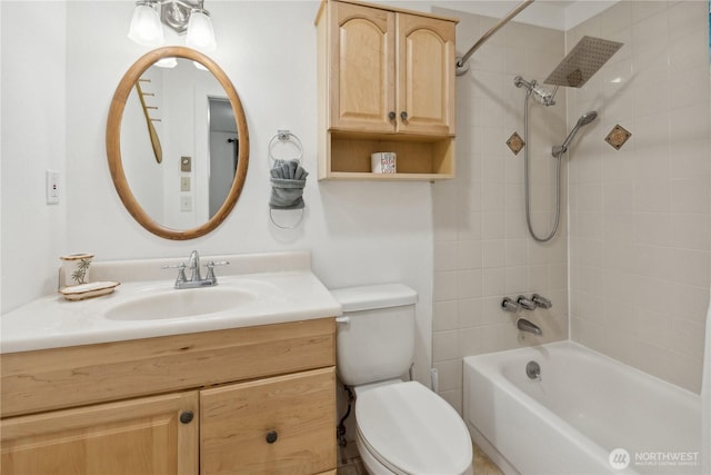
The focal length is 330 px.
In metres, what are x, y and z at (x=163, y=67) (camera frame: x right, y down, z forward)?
(-0.78, -0.69, 1.34)

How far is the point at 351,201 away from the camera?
1.59m

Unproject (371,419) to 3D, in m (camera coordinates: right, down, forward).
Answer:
(0.06, 0.66, 1.19)

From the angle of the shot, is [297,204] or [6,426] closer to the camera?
[6,426]

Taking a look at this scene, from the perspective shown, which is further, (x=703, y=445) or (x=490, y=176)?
(x=490, y=176)

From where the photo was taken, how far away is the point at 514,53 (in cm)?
182

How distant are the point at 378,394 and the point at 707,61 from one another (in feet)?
6.22

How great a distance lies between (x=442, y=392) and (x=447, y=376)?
3.4 inches

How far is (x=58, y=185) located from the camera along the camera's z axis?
122 centimetres

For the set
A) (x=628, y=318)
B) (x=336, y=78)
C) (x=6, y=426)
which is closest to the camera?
(x=6, y=426)

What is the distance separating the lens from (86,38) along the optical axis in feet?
4.16

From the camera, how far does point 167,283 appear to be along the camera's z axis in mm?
1316

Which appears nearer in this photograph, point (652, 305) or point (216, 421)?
point (216, 421)

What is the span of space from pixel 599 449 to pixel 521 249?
3.32 feet

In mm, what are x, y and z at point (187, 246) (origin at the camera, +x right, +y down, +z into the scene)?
(-712, 38, 1393)

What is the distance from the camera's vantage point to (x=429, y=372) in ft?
5.63

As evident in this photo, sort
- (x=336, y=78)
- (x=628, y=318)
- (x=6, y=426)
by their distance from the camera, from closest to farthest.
1. (x=6, y=426)
2. (x=336, y=78)
3. (x=628, y=318)

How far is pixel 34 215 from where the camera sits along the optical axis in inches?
43.7

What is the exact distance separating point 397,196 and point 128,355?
4.08 ft

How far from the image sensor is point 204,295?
125cm

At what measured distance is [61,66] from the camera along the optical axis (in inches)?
48.5

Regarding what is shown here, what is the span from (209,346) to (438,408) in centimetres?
85

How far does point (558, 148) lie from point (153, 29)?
2.03 m
